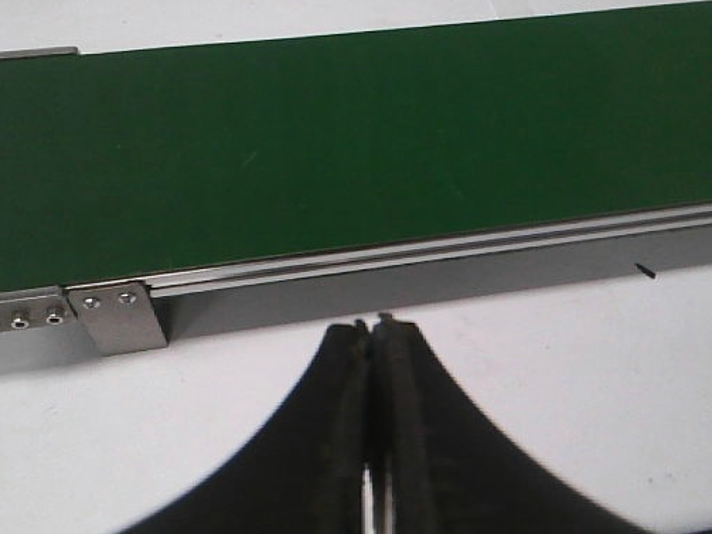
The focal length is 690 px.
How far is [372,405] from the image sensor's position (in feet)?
0.349

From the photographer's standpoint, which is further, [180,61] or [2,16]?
[2,16]

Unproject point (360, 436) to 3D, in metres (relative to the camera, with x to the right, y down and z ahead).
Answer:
(0.001, 0.021, 0.089)

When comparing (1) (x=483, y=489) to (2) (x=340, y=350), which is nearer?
(1) (x=483, y=489)

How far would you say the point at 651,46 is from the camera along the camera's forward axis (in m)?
0.412

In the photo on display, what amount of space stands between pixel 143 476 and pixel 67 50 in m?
0.235

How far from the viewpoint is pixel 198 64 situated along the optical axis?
39.0 centimetres

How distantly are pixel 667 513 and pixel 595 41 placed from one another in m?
0.264

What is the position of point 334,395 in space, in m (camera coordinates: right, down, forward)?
(-0.003, 0.017, 0.095)

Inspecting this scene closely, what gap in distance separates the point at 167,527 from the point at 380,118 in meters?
0.330

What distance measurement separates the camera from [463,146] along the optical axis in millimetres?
368

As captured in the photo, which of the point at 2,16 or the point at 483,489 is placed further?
the point at 2,16

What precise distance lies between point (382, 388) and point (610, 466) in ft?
0.969

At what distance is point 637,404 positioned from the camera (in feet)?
1.224

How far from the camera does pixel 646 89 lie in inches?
15.47

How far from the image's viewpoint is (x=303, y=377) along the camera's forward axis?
0.333 ft

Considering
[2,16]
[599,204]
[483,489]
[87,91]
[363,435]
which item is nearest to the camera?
[483,489]

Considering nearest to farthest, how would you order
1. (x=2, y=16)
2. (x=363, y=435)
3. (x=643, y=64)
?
(x=363, y=435) < (x=643, y=64) < (x=2, y=16)

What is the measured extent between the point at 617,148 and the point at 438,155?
0.324 feet

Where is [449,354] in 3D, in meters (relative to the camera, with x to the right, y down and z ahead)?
(0.051, 0.048, 0.384)

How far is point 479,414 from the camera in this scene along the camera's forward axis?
0.289ft

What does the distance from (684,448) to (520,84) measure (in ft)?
0.696

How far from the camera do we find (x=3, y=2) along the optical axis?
0.503 meters
